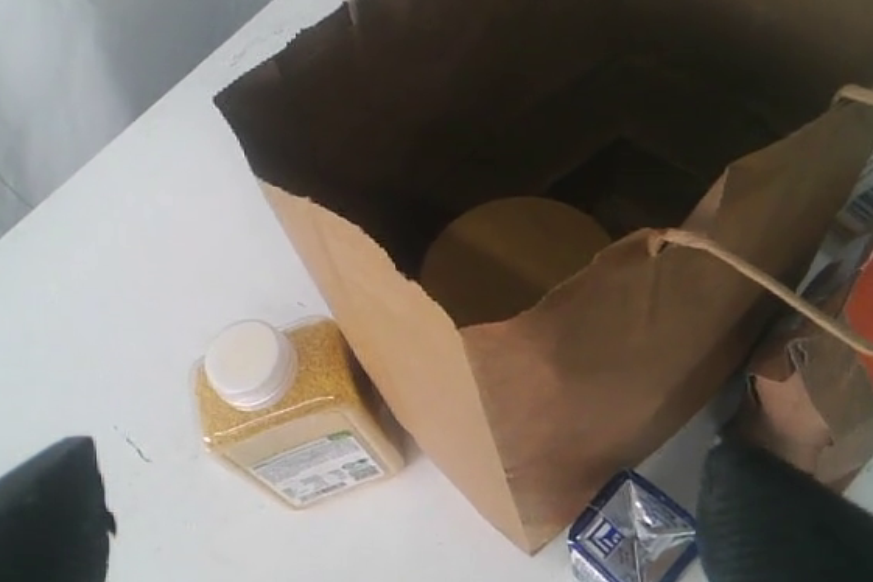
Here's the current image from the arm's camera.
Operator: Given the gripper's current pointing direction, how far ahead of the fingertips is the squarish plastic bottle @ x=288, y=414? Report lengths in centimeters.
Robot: 22.9 centimeters
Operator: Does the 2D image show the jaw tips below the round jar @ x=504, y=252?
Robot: yes
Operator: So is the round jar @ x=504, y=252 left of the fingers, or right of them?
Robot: right
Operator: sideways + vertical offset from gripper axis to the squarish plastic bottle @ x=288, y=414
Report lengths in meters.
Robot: left 0.053 meters, down 0.119 meters
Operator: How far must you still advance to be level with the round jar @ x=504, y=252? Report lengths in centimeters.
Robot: 23.8 centimeters
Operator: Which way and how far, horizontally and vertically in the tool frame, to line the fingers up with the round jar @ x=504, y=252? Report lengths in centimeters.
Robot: right 5.0 centimeters, down 3.9 centimeters
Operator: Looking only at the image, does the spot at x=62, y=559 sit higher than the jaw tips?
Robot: no
